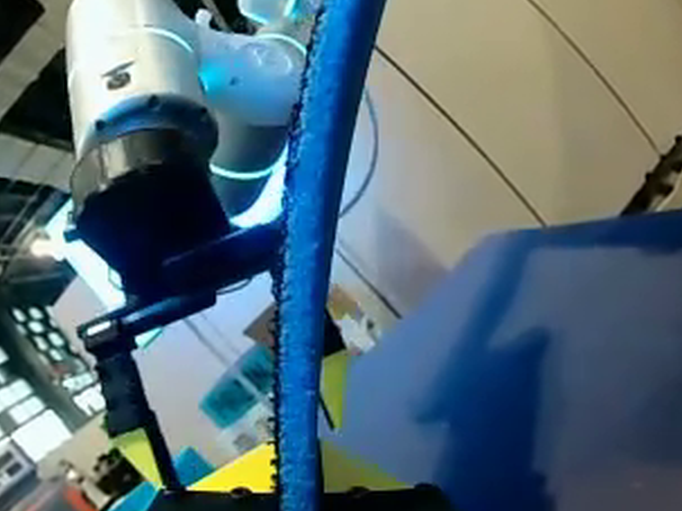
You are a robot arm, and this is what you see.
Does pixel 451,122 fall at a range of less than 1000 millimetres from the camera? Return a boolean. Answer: False
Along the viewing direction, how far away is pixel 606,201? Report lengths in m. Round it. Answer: ~2.16 metres.
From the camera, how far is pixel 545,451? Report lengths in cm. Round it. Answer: ~30 centimetres.
